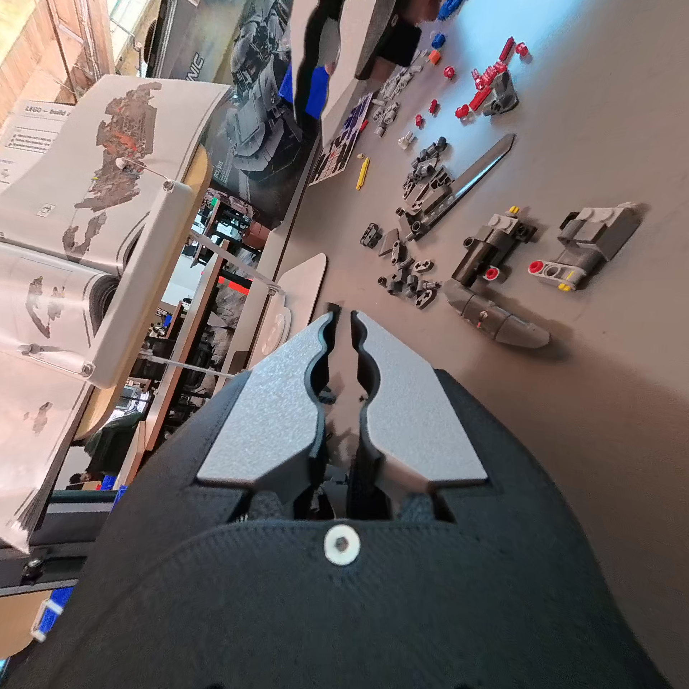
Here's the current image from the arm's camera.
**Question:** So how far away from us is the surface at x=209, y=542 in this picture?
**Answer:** about 49mm

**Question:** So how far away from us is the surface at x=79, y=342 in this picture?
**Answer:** about 269mm

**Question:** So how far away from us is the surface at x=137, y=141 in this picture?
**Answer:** about 322mm

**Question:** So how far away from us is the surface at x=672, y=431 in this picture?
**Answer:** about 93mm

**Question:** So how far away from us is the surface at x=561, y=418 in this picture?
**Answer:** about 117mm

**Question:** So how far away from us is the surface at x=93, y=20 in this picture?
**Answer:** about 4120mm

